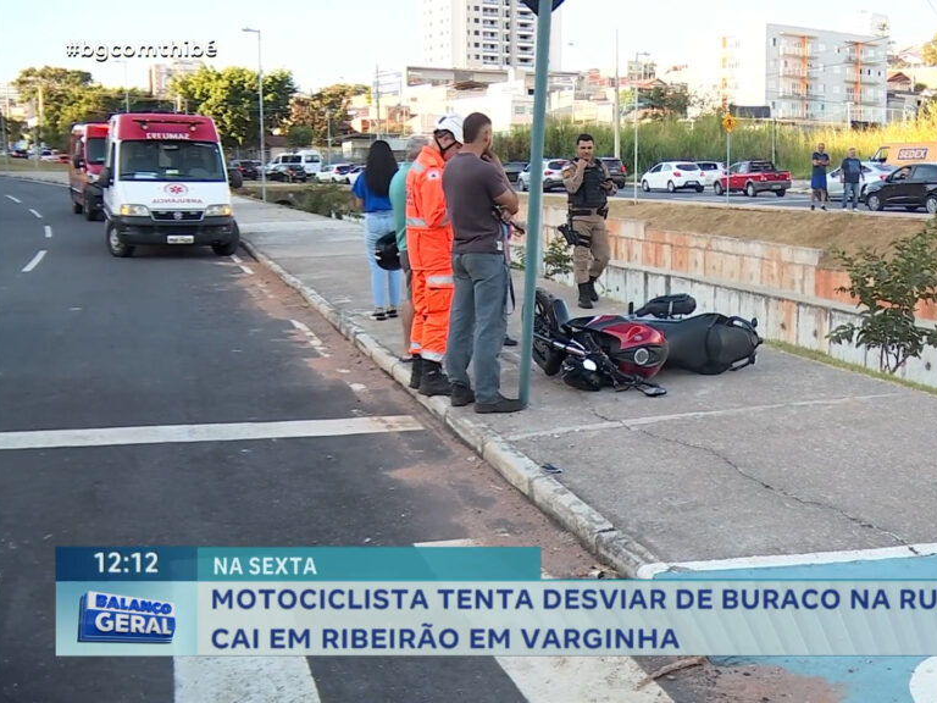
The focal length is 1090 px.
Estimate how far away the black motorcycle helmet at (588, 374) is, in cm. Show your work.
Opposite edges: (561, 378), (606, 378)
Actual size ≈ 34.0 cm
Size in pixels = 606 − 561 = 45 px
Depth = focal length × actual size / size in pixels = 1090 × 34.0 / 45 = 823.6 cm
